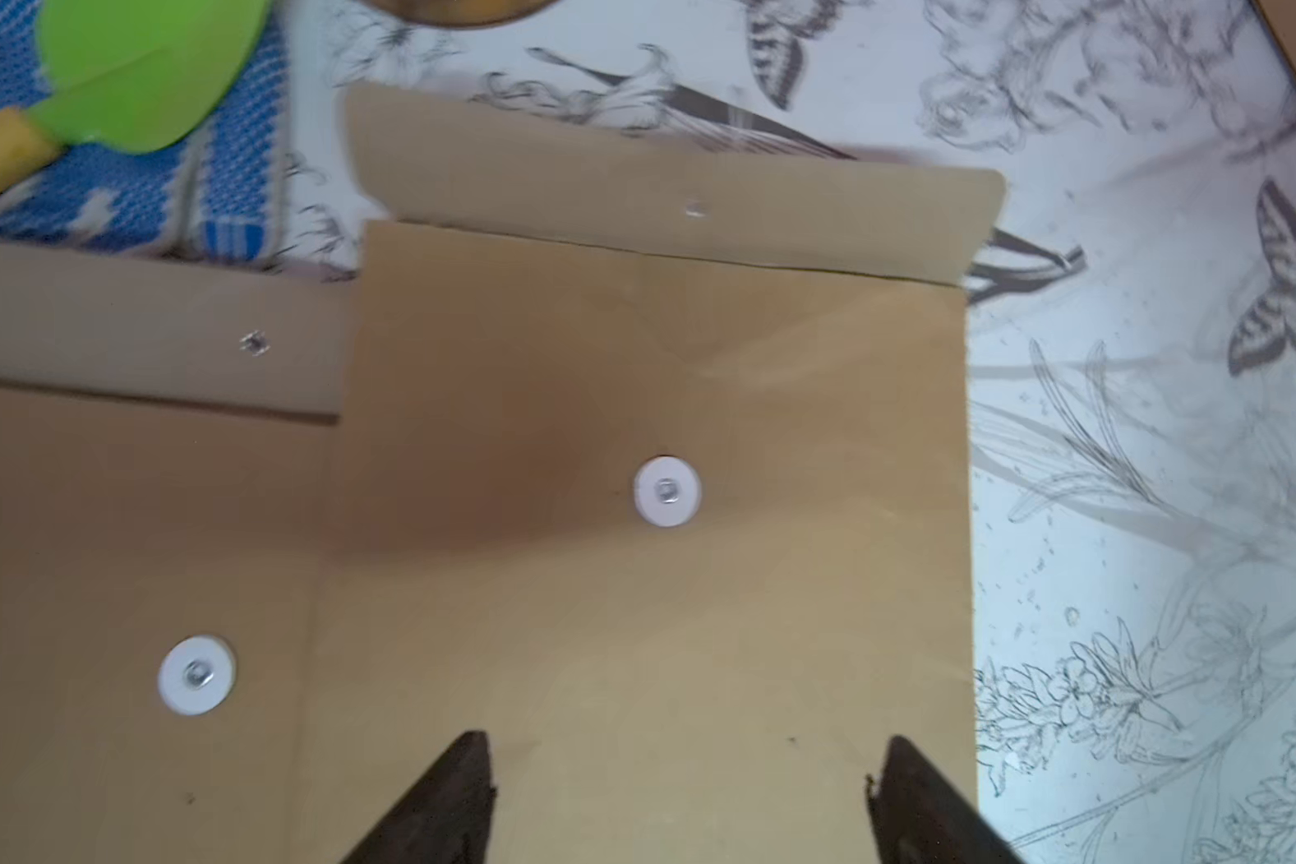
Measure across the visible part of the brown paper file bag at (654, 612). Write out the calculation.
Real size ≈ 23.8 cm
Edges: (326, 577), (970, 647)
Size in the image = √((970 - 326)² + (647 - 577)²) = 648 px
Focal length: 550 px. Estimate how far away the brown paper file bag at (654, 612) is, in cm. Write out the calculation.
Distance from the camera = focal length × real size / size in the image = 550 × 23.8 / 648 = 20.2 cm
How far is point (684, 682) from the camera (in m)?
0.205
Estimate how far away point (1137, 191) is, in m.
0.247
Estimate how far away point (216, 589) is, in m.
0.192
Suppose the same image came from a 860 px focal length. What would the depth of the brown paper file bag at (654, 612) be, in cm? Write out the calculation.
Distance from the camera = focal length × real size / size in the image = 860 × 23.8 / 648 = 31.6 cm
